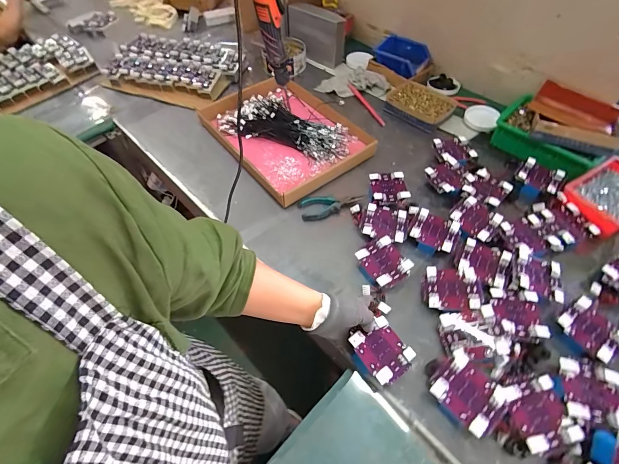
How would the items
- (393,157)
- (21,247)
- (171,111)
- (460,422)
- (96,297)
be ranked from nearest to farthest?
1. (21,247)
2. (96,297)
3. (460,422)
4. (393,157)
5. (171,111)

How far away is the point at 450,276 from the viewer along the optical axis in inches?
24.13

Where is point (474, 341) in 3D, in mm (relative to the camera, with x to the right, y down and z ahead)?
(278, 184, 535)

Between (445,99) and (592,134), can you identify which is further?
(445,99)

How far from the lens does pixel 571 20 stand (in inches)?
26.04

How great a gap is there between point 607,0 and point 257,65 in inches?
39.50

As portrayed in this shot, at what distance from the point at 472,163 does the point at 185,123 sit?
31.75 inches

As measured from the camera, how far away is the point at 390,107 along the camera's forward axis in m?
0.965

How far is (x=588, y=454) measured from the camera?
449 mm

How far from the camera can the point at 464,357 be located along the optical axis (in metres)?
0.525

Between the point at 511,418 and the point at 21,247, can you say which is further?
the point at 511,418

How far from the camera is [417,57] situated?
41.50 inches

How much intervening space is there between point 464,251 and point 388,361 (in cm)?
28.3

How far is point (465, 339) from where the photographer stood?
543 millimetres

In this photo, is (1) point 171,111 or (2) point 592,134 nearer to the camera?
(2) point 592,134

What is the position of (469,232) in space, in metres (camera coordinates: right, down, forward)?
(0.335, 0.002, 0.670)

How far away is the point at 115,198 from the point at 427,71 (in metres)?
1.122

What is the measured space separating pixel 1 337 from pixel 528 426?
24.24 inches

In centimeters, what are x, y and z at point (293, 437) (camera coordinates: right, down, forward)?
(-2.6, 32.6, 50.6)

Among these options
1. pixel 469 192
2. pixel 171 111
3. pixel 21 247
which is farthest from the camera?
pixel 171 111

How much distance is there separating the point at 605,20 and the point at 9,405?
1.005 meters

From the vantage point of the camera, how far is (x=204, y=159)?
2.831ft

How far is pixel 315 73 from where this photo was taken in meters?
1.154
